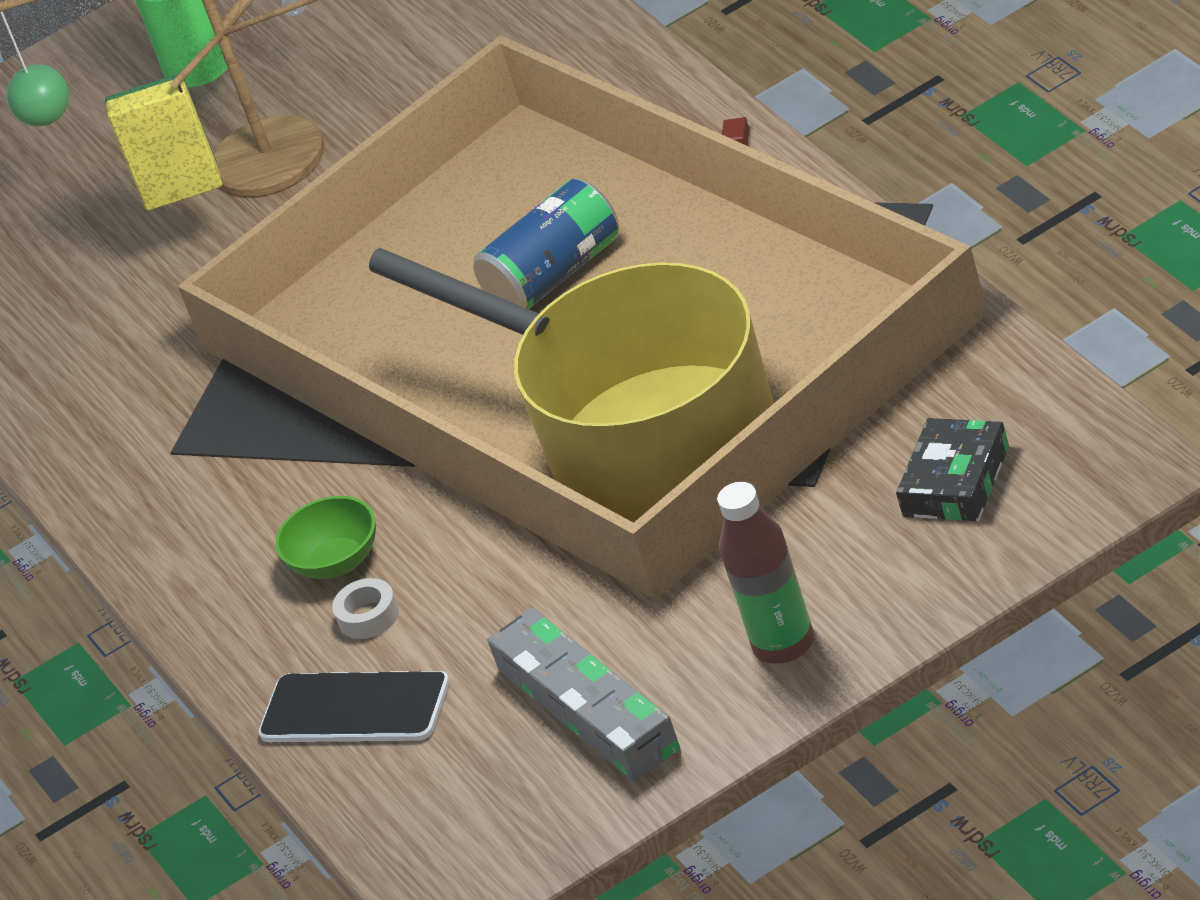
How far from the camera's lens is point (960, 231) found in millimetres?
5336

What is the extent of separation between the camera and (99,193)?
4323mm

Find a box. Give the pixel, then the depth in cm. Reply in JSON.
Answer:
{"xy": [584, 694], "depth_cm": 359.7}

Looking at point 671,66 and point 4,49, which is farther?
point 4,49

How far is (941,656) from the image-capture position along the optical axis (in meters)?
3.586

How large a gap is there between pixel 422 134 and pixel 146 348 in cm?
31.9

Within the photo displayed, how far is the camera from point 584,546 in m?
3.751

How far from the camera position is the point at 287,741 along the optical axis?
3.695 metres

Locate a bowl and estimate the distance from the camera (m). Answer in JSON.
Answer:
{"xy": [327, 537], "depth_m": 3.864}

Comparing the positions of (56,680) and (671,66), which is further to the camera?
(56,680)

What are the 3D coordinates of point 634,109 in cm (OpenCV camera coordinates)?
(3.1, -30.3, 409.2)

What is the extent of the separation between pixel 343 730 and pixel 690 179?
2.254 feet

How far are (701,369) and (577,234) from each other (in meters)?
0.193

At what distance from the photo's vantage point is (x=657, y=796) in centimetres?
354.7

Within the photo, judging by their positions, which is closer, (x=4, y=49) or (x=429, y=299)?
(x=429, y=299)

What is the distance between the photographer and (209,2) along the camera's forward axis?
13.669 ft

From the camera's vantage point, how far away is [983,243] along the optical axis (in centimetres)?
530.9

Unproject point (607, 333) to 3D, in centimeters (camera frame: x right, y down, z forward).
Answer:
(0.6, -9.8, 388.1)

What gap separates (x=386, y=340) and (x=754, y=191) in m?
0.349
